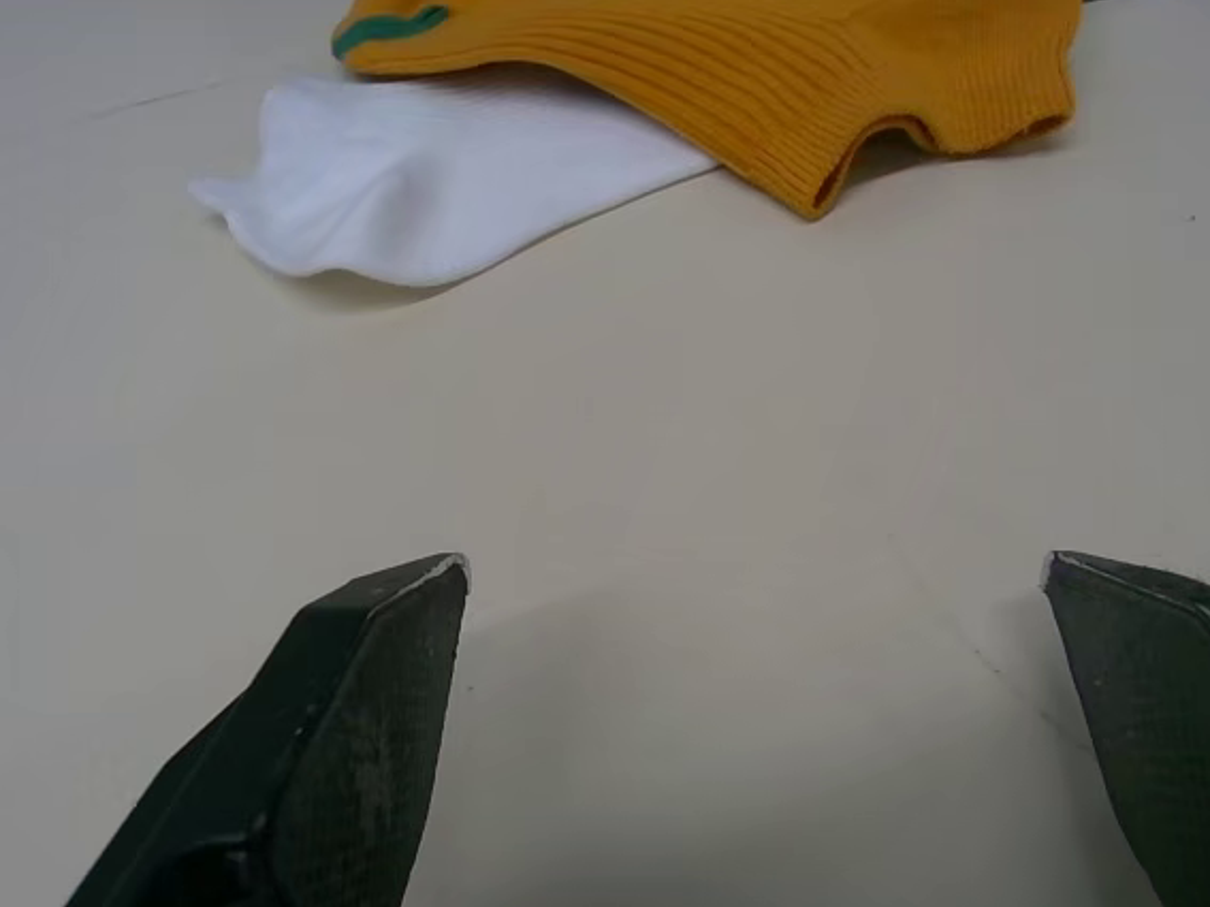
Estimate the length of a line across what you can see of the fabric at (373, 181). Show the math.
Real size: about 12.6 cm
Opposite edges: (191, 191), (713, 163)
Size in the image = sqrt((713 - 191)^2 + (191 - 163)^2) = 523 px
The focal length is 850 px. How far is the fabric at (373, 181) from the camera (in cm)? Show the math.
Depth = focal length * real size / size in the image = 850 * 12.6 / 523 = 20.5 cm
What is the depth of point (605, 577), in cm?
12.6
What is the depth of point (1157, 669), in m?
0.077
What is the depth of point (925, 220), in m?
0.175
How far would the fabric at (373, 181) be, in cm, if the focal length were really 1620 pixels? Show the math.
Depth = focal length * real size / size in the image = 1620 * 12.6 / 523 = 39.0 cm
